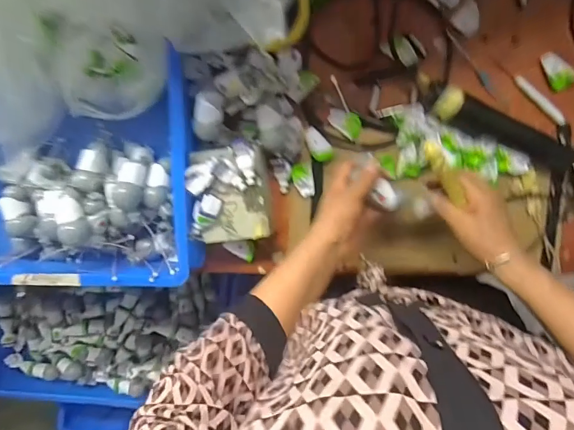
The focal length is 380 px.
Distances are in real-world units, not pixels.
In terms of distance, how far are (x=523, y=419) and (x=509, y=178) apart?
0.420 m

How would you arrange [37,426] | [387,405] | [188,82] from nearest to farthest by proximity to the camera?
[387,405]
[188,82]
[37,426]

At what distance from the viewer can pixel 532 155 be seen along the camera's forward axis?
48.0 cm

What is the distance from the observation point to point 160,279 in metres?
0.512

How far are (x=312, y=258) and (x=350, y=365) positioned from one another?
0.206 m

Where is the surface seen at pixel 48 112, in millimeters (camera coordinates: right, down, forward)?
(-321, -138, 537)

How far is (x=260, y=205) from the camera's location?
0.510m

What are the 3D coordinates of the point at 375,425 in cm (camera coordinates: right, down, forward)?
(3.5, 8.2, 14.8)

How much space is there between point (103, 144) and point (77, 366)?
2.002 ft

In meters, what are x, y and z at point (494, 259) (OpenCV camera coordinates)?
(0.207, 0.044, 0.370)

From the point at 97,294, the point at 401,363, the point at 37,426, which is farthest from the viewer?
the point at 37,426

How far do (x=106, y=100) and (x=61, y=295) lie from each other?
0.573 metres

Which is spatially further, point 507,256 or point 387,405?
point 507,256

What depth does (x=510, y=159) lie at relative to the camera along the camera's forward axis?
0.479 meters

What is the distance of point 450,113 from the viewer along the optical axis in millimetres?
467

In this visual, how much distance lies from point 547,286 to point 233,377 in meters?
0.299

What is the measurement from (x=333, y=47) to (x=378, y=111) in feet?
0.392

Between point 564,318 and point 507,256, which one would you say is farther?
point 507,256

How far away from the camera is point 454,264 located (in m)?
0.517

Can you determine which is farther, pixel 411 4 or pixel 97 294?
pixel 97 294

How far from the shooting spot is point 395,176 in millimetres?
515

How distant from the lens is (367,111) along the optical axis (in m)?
0.509

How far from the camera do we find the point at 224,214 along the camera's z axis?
517mm
